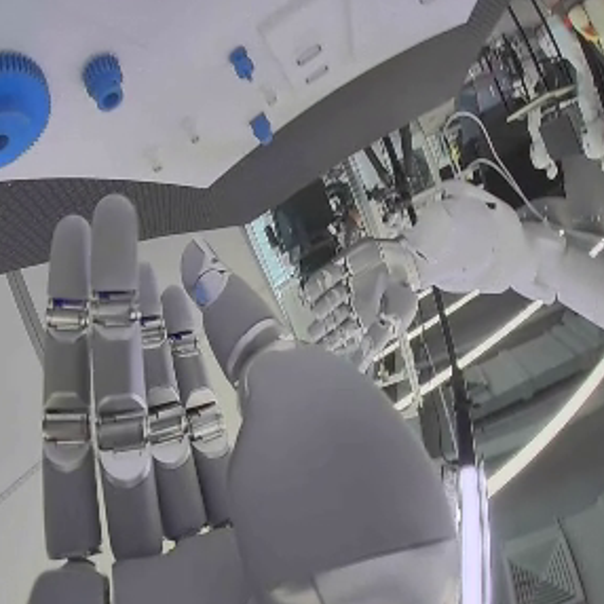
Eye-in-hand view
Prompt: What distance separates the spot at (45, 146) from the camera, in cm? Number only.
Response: 13

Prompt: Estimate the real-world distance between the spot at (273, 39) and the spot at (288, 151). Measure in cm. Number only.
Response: 28

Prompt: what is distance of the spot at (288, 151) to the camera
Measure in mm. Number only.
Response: 460

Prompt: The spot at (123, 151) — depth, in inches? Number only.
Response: 8

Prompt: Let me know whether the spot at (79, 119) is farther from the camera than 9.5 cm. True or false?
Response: True.

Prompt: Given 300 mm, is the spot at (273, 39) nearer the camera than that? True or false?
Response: True.

